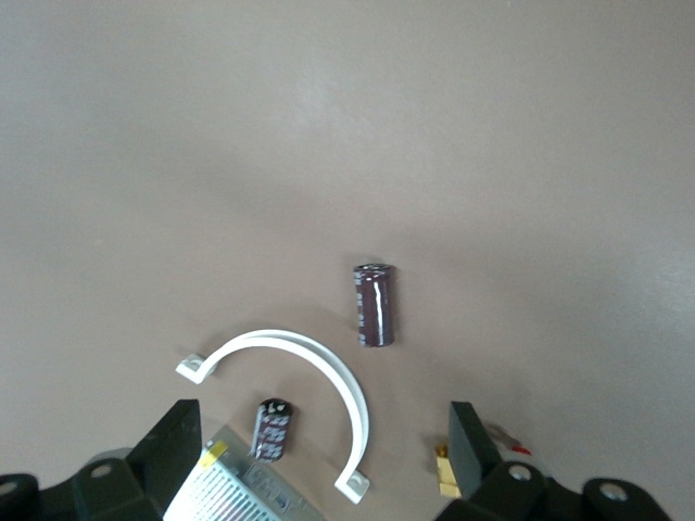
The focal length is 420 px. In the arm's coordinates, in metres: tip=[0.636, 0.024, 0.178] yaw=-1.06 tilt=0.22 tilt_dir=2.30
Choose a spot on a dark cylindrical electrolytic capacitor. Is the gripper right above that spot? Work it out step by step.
Dark cylindrical electrolytic capacitor: at (373, 277)
Where the gripper would land: (384, 317)
Offset right in the image ≈ -0.008 m
Offset up in the image ≈ 0.032 m
Image right, in the arm's axes = (cos(yaw), sin(yaw)) = (cos(-1.06), sin(-1.06)) = (0.489, -0.872)
Image up, in the arm's axes = (-sin(yaw), cos(yaw)) = (0.872, 0.489)
Move = offset right * image right + offset up * image up = -0.008 * (0.489, -0.872) + 0.032 * (0.872, 0.489) = (0.024, 0.023) m
Goal = tip + move = (0.636, 0.024) + (0.024, 0.023) = (0.660, 0.047) m
Length of the move = sqrt(0.024^2 + 0.023^2) = 0.033 m
Lined up (within 0.02 m)? 0.033 >= 0.02, so no
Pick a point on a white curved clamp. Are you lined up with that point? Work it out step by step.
White curved clamp: at (197, 368)
Where the gripper would land: (384, 317)
Offset right in the image ≈ -0.172 m
Offset up in the image ≈ -0.057 m
Image right, in the arm's axes = (cos(yaw), sin(yaw)) = (cos(-1.06), sin(-1.06)) = (0.489, -0.872)
Image up, in the arm's axes = (-sin(yaw), cos(yaw)) = (0.872, 0.489)
Move = offset right * image right + offset up * image up = -0.172 * (0.489, -0.872) + (-0.057) * (0.872, 0.489) = (-0.134, 0.122) m
Goal = tip + move = (0.636, 0.024) + (-0.134, 0.122) = (0.502, 0.146) m
Length of the move = sqrt((-0.134)^2 + 0.122^2) = 0.181 m
Lined up (within 0.02 m)? 0.181 >= 0.02, so no
